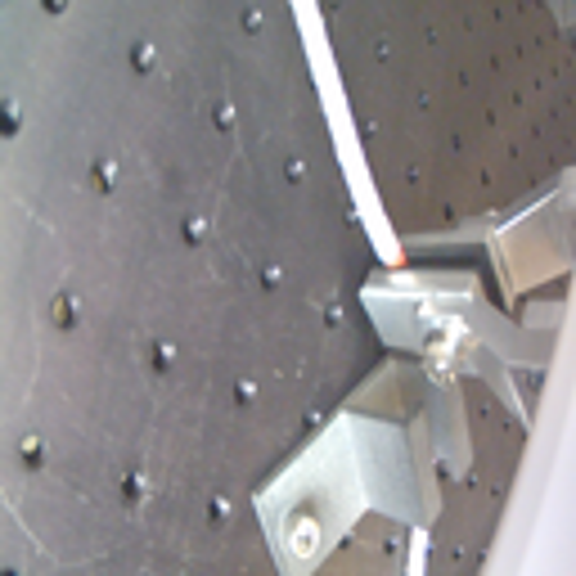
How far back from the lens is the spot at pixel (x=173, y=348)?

11.0 centimetres

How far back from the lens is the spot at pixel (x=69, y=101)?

9.5 centimetres

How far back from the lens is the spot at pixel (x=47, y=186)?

9.3 centimetres

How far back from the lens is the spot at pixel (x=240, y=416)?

12.1 centimetres

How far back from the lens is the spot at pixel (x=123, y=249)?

10.3 centimetres

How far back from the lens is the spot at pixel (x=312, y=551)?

12.9 centimetres

